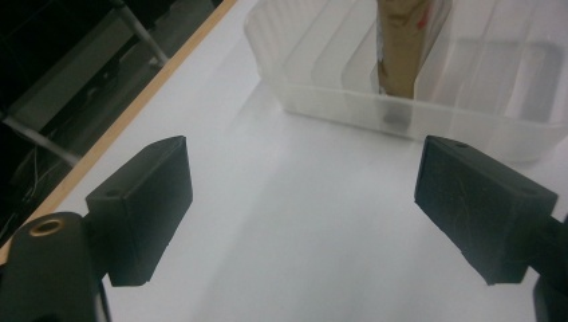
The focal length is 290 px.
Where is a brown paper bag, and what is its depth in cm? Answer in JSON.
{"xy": [402, 46], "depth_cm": 17.4}
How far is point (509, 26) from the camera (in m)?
0.27
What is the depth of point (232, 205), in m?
0.26
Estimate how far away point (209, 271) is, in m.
0.23
